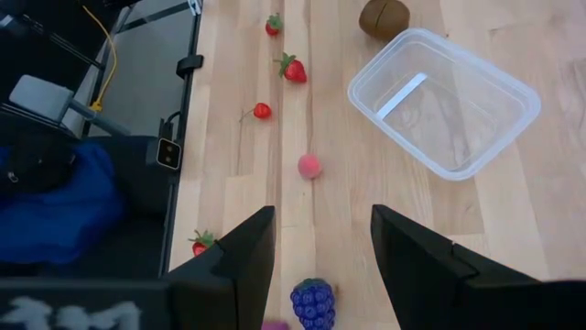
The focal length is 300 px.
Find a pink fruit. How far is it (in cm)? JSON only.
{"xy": [308, 165], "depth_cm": 38.5}
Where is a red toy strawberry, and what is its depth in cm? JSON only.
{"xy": [291, 67], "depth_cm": 43.4}
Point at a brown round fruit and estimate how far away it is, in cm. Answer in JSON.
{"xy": [385, 14], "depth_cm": 38.3}
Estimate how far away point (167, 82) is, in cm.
185.5
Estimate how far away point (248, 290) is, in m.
0.07
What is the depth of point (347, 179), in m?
0.38
